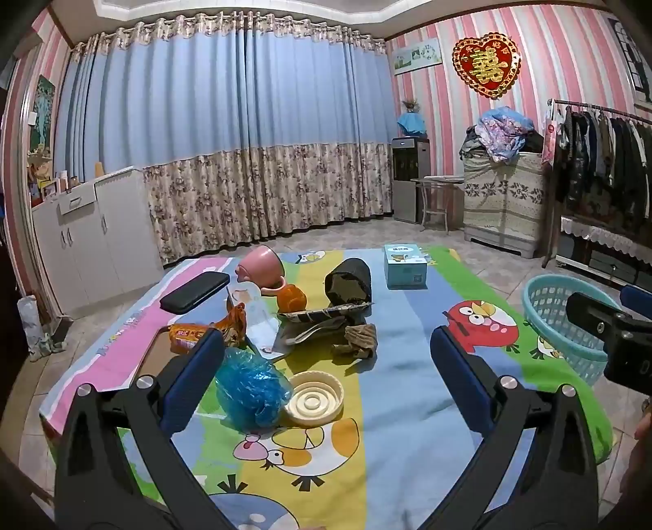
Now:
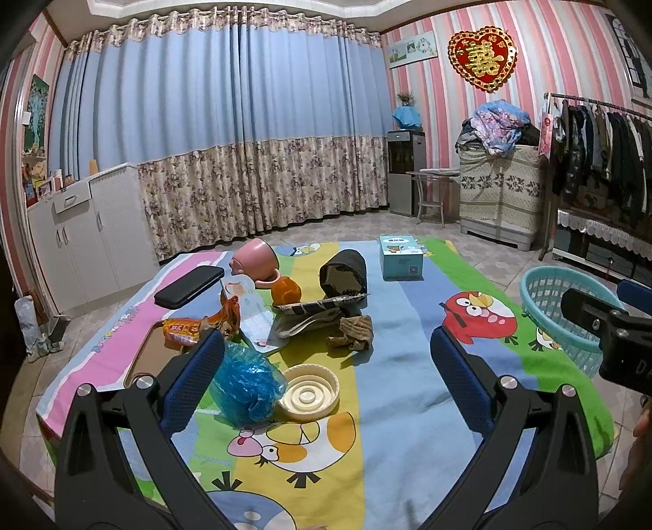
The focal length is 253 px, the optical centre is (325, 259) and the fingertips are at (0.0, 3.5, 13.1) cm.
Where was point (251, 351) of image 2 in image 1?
[258, 358]
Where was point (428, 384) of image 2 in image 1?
[431, 392]
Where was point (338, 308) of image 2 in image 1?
[343, 316]
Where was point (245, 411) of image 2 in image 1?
[252, 416]
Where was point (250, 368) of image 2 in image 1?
[258, 375]
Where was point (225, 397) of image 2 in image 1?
[232, 403]
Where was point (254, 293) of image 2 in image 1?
[260, 300]
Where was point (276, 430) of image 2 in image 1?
[281, 435]
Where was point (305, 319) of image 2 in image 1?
[311, 327]
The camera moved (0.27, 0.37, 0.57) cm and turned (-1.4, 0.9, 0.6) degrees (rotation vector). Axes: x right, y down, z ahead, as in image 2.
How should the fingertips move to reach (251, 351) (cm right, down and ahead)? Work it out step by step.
Match in image 1: (258, 358)
Lens distortion: small
With the camera's turn undone = (258, 358) rotated by (1.4, -0.9, -0.6) degrees = (255, 352)
Disparity in x = 255 - 251 = 4 px, too small to triangulate
Depth: about 19.3 cm
Right of the camera: about -6.2 cm
Down from the camera: about 7.6 cm
From the fingertips = (right, down, depth) - fingertips = (-6.2, 7.6, 19.3) - (0.0, 3.5, 13.1) = (-6.2, 4.1, 6.2) cm
Would closing now pinch that exact spot? no
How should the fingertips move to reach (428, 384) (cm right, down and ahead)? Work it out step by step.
Match in image 1: (431, 392)
Lens distortion: too large to triangulate
Depth: about 21.1 cm
Right of the camera: about 10.1 cm
Down from the camera: about 12.3 cm
From the fingertips = (right, down, depth) - fingertips = (10.1, 12.3, 21.1) - (0.0, 3.5, 13.1) = (10.1, 8.8, 8.0) cm
Would closing now pinch that exact spot? no
